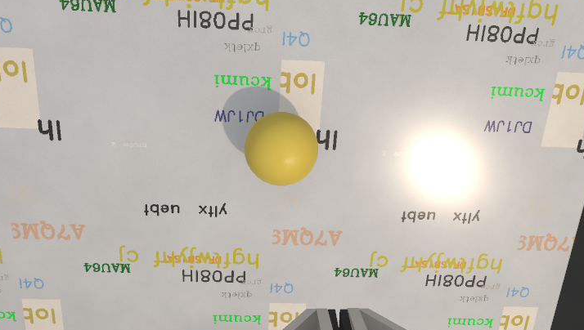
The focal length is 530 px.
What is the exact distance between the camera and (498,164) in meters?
0.320

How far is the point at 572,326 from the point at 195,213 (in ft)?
2.564

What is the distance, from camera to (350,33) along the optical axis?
28.8cm

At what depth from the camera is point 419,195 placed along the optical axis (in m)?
0.324

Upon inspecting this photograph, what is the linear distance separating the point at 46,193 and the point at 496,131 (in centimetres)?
26.5

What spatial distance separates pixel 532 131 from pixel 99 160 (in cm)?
25.1

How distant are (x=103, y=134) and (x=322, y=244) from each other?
0.145m

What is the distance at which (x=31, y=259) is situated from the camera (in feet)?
1.057

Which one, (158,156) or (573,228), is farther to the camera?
(573,228)

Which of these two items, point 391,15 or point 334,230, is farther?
point 334,230

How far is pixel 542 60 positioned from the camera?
300 millimetres

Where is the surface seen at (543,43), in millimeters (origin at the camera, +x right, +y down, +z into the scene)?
(139, -67, 297)

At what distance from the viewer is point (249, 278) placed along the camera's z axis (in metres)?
0.336

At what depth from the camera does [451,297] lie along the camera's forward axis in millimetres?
350

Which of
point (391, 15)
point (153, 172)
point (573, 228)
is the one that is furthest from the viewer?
point (573, 228)

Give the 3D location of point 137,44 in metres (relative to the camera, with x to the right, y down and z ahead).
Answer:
(-0.082, -0.064, 0.283)

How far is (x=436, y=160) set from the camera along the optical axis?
0.316 m
